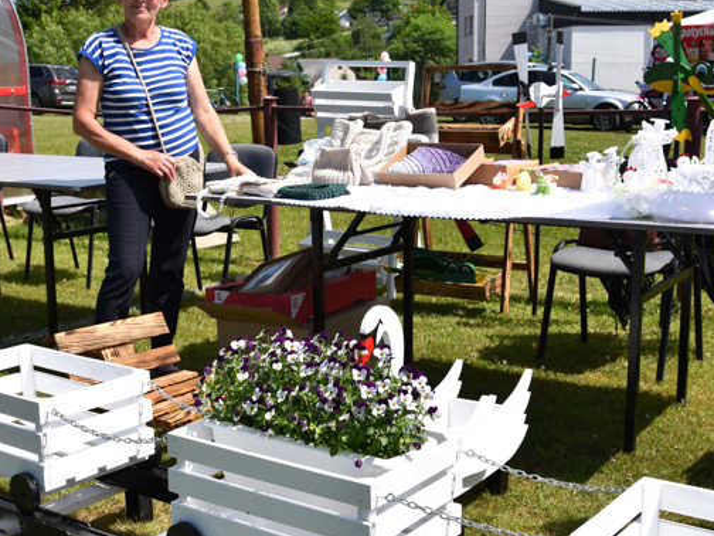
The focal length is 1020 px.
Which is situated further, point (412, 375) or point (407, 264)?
point (407, 264)

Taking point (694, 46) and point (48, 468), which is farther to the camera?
point (694, 46)

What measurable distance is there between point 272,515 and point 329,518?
0.19m

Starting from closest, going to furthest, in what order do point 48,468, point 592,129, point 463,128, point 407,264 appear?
point 48,468
point 407,264
point 463,128
point 592,129

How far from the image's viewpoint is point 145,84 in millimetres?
4191

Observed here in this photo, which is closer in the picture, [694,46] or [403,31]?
[694,46]

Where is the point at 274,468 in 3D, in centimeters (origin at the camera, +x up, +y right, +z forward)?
(-49, -20, 245)

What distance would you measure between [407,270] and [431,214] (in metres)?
0.92

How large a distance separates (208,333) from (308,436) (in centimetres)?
341

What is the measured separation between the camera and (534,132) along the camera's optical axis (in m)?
17.5

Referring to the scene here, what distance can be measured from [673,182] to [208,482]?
2022mm

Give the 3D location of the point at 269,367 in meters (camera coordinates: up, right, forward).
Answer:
(-0.26, -0.22, 2.60)

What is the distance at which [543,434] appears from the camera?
4276 millimetres

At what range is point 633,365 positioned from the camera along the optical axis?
152 inches

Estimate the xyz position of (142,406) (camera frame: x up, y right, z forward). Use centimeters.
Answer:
(-42, -66, 310)

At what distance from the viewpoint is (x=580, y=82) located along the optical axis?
24.5 m

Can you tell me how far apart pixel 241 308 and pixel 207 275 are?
115 inches

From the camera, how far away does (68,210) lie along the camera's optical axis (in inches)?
253

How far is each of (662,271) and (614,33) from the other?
37.1 meters

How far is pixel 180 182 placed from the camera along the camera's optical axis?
13.8 feet

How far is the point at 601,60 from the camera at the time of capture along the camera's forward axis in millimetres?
39820

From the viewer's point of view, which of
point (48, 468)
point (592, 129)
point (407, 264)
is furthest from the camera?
point (592, 129)

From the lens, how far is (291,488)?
244 cm
